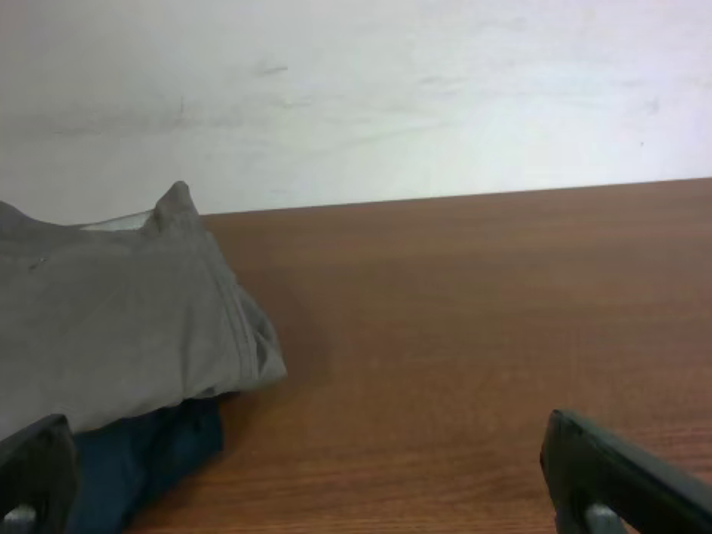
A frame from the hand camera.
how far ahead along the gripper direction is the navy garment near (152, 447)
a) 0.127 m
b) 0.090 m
a
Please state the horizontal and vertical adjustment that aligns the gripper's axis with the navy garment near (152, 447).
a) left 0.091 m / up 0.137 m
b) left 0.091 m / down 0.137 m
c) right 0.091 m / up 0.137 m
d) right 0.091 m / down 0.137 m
b
